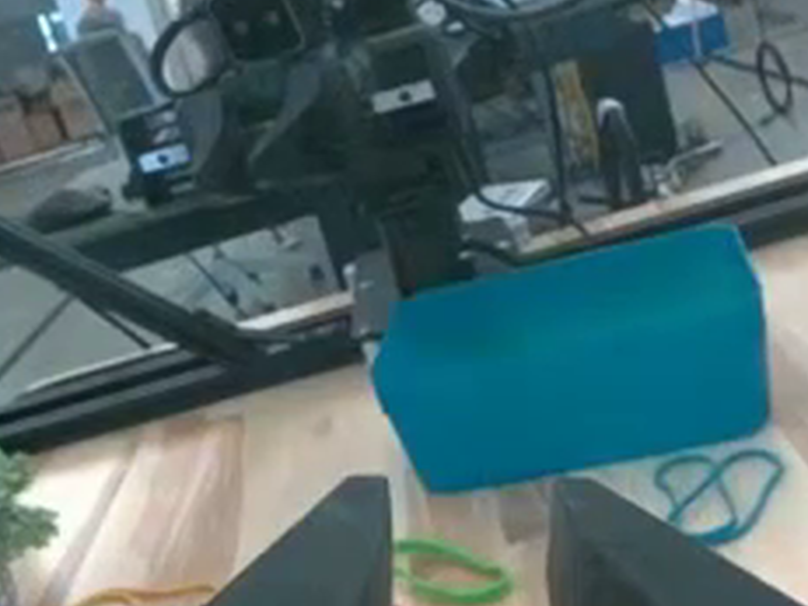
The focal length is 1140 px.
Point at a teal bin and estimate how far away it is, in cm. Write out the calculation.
Pixel: (564, 366)
Opposite edges: (386, 406), (765, 321)
Size in pixels = √((765 - 386)² + (406 - 321)²) = 388 px
True size ≈ 17.3 cm
Depth = focal length × true size / size in pixels = 1140 × 17.3 / 388 = 50.8 cm
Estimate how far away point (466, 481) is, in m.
0.55
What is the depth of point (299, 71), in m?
0.58
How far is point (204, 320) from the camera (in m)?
0.77
